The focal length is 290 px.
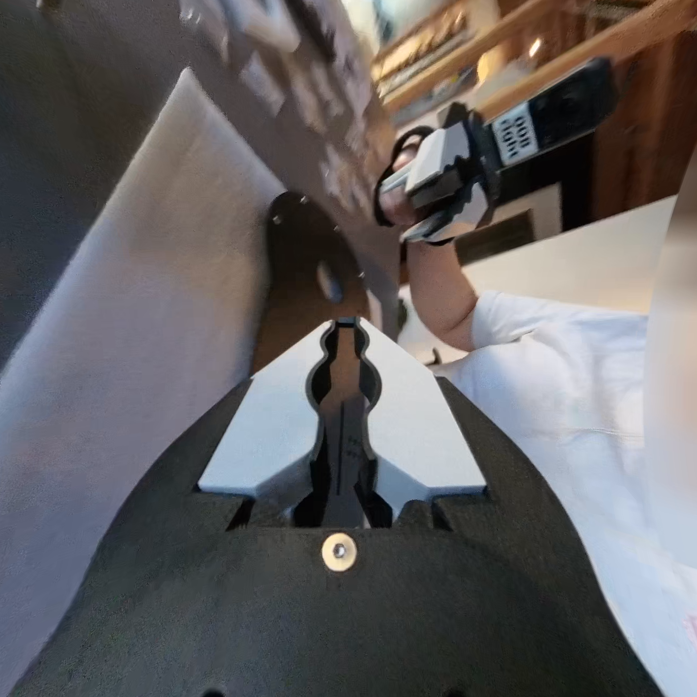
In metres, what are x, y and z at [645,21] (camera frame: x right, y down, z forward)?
(1.878, -2.062, 1.846)

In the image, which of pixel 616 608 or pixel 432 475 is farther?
pixel 616 608

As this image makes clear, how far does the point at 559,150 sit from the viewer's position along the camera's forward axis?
4180 mm

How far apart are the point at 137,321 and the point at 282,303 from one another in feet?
0.297

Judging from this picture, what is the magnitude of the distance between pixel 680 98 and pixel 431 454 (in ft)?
16.122

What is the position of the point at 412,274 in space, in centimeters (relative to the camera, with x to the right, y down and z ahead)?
(9.9, -11.4, 44.7)

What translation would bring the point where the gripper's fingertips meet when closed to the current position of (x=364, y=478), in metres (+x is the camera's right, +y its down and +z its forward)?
(0.014, 0.120, 0.086)

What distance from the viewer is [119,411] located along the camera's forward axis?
10.8 centimetres

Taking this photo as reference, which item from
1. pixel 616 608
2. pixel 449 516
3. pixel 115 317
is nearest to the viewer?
pixel 449 516

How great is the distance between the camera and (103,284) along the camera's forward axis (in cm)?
11.3

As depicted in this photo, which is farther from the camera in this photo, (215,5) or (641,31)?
(641,31)

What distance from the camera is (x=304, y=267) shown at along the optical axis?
232mm

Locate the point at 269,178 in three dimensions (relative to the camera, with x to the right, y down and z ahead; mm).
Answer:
(-63, -136, 234)

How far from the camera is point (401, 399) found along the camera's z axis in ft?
0.284

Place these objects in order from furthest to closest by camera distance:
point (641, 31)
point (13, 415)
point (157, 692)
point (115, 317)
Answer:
point (641, 31) → point (115, 317) → point (13, 415) → point (157, 692)

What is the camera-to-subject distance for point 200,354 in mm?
142

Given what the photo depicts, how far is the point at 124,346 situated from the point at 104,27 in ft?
0.539

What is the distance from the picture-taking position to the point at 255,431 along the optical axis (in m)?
0.077

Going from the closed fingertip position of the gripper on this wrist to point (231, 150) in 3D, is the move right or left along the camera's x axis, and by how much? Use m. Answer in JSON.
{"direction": "left", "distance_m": 0.080}

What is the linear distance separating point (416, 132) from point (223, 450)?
268mm

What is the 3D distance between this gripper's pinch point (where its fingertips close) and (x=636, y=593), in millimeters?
315

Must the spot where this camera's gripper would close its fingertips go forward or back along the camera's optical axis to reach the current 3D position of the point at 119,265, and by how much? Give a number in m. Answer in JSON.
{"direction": "back", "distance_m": 0.033}

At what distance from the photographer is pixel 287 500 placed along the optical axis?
7.0 cm

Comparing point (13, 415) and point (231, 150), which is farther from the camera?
point (231, 150)

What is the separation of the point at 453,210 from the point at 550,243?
11.546ft

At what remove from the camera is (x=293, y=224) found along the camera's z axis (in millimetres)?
233

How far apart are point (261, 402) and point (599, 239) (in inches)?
144.04
